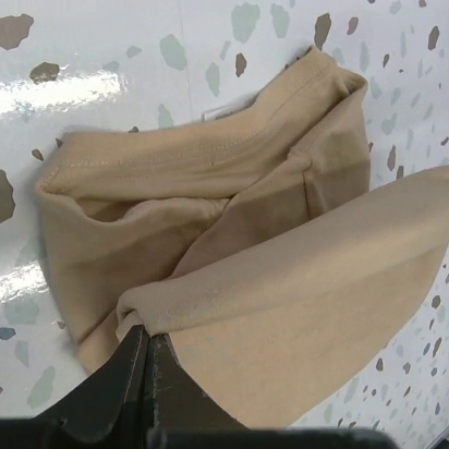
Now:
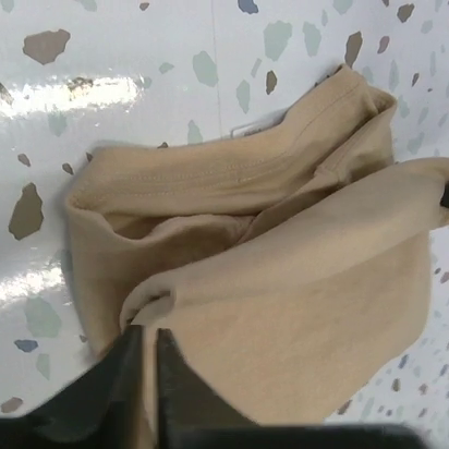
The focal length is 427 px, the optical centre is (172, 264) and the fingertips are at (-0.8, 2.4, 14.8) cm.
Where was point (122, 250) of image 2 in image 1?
[96, 234]
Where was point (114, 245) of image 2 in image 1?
[88, 229]
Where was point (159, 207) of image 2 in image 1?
[132, 191]
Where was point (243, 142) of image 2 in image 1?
[215, 125]
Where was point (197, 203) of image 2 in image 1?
[171, 186]
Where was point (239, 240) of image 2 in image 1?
[215, 223]
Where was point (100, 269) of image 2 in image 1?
[75, 254]
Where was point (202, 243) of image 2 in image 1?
[177, 226]
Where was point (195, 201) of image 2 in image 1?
[168, 184]
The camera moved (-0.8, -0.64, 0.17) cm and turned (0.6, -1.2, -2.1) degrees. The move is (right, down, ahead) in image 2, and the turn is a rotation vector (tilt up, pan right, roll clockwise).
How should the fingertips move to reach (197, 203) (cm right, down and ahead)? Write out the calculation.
Same point in image 1: (171, 186)
Lens distortion: small, but the shift is too small to rely on once the turn is undone
Depth ≈ 22.7 cm
Right of the camera = (x - centre x) × depth / focal length = (197 - 172) × 22.7 / 427 = 1.3 cm
Down from the camera = (y - centre y) × depth / focal length = (203 - 264) × 22.7 / 427 = -3.2 cm
Offset = (right, down, depth) - fingertips = (1.3, -3.2, 22.7) - (-0.8, 2.4, 14.8) = (2.1, -5.6, 7.9) cm
Between the fingers? no
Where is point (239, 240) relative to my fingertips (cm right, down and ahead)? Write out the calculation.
Same point in image 1: (215, 223)
Lens distortion: small
Corrected for the turn = (215, 223) rotated by (-0.6, 1.2, 2.1) degrees = (225, 229)
Parallax in x = 225 - 239 = -14 px
Pixels from centre = 225 - 172 = 53 px
Depth = (focal length × move right - pixels from centre × move ahead) / parallax = (427 × (-0.8) - 53 × 0.17) / (-14) = (-341.6 - 9.01) / (-14) = -350.61 / (-14) = 25.0 cm
Right of the camera = (x - centre x) × depth / focal length = (239 - 172) × 25.0 / 427 = 3.9 cm
Down from the camera = (y - centre y) × depth / focal length = (240 - 264) × 25.0 / 427 = -1.4 cm
Offset = (right, down, depth) - fingertips = (3.9, -1.4, 25.0) - (-0.8, 2.4, 14.8) = (4.7, -3.8, 10.2) cm
Between the fingers? no
